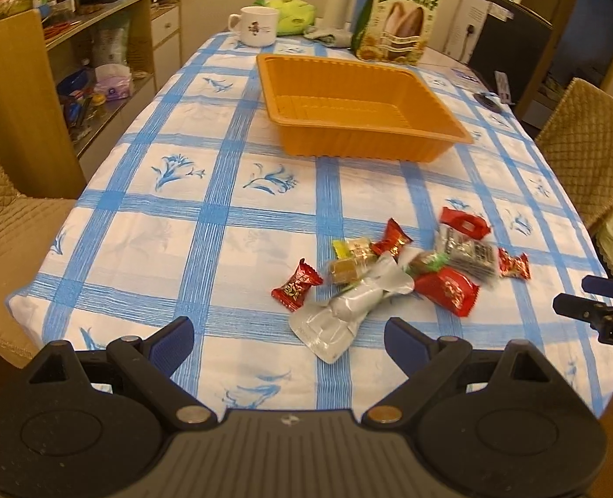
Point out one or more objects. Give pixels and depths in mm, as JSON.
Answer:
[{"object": "tablecloth", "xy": [211, 236], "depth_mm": 302}]

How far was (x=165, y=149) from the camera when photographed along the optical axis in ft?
1.195

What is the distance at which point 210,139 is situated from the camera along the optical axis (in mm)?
388

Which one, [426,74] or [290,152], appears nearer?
[290,152]

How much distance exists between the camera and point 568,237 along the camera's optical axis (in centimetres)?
42.0

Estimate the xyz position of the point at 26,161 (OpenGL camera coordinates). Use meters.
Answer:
(-0.869, 0.271, -0.712)

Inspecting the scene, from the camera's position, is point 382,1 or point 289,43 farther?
point 289,43

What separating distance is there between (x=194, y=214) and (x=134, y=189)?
0.083 metres

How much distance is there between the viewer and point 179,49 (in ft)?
4.150

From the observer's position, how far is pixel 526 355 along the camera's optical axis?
0.075 meters

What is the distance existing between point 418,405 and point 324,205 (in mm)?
300

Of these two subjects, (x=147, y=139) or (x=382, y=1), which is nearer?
(x=147, y=139)

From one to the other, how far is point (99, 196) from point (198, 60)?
1.261ft

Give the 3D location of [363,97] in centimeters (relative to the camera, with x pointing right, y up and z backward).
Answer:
(9.9, 25.7, -51.0)

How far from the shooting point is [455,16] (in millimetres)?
1053

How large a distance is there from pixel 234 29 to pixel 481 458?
77.9 cm

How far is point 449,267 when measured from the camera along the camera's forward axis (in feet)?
1.051

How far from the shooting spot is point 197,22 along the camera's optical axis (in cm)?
118.6
